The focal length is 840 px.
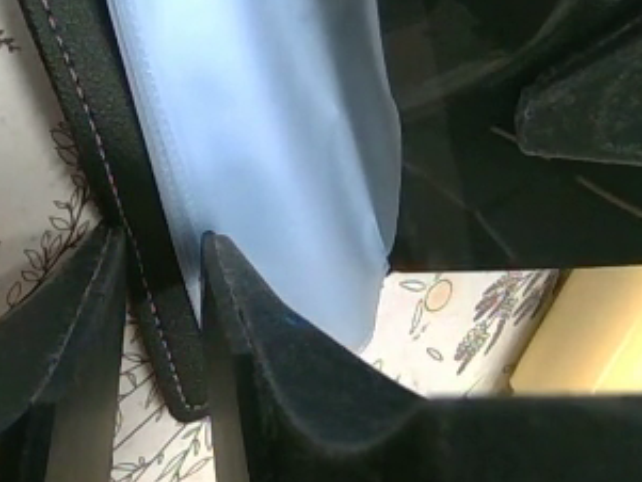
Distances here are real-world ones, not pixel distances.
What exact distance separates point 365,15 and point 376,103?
18 mm

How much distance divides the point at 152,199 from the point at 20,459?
0.277ft

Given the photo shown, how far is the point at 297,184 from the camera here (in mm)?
161

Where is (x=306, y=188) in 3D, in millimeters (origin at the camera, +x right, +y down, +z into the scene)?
(-3, -10, 163)

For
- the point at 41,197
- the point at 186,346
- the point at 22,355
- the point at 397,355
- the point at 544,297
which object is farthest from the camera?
the point at 544,297

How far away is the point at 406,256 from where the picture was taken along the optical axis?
18.8 centimetres

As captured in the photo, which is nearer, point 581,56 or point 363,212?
point 581,56

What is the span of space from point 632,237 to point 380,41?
6.2cm

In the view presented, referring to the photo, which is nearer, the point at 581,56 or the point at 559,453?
the point at 559,453

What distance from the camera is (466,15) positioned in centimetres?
15.4

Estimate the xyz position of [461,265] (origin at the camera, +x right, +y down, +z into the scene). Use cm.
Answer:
(2.9, 0.5, 18.6)

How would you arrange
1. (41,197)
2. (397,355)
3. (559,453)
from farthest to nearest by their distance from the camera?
(397,355), (41,197), (559,453)

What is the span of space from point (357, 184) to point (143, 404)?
0.203 feet

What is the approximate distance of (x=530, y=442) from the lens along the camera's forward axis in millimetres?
36

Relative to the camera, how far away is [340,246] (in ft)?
0.576

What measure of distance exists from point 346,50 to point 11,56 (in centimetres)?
6.4

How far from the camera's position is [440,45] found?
15.8 centimetres

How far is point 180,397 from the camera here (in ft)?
0.558

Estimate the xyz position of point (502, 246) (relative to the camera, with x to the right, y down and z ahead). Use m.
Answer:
(0.036, 0.001, 0.181)

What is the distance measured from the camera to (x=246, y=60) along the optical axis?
143 millimetres

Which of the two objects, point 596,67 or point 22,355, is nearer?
point 22,355

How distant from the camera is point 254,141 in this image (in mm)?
151

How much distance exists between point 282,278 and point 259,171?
0.025 m
